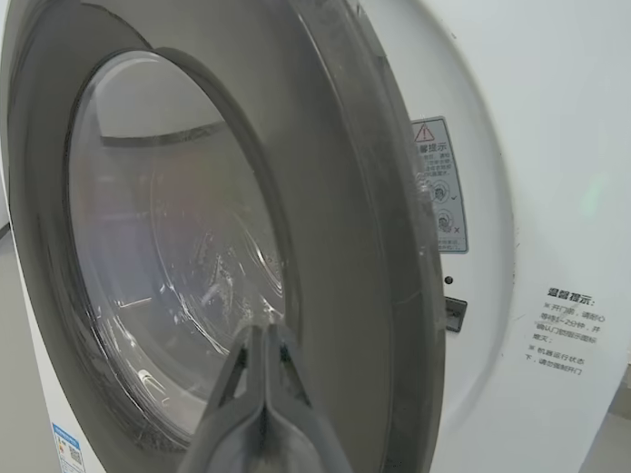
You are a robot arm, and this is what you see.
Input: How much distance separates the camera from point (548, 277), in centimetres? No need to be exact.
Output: 25
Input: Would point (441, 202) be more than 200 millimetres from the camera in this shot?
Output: yes
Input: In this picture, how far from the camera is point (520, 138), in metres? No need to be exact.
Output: 0.24
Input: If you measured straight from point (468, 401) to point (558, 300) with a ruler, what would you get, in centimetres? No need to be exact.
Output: 9
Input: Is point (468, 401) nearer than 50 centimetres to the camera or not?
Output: yes
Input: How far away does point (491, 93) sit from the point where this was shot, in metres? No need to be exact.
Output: 0.24
